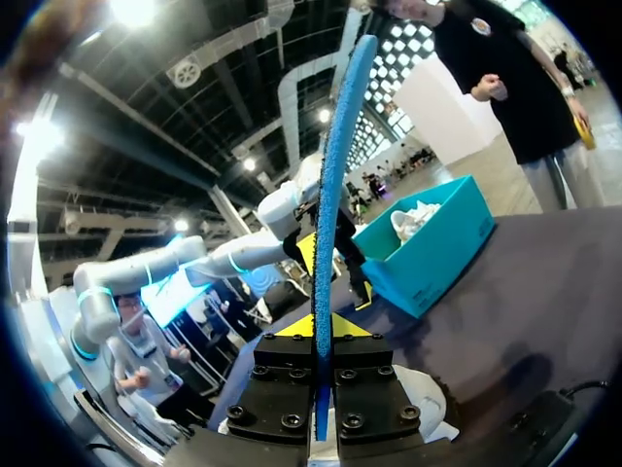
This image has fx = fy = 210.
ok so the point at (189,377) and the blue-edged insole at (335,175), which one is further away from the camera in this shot The point at (189,377)
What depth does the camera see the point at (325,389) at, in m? 0.078 meters
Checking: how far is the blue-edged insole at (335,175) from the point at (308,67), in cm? 653.2 centimeters
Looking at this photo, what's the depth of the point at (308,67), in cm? 434.6 centimeters
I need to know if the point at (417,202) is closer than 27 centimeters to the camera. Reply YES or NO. NO
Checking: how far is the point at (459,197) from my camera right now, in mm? 342 millimeters
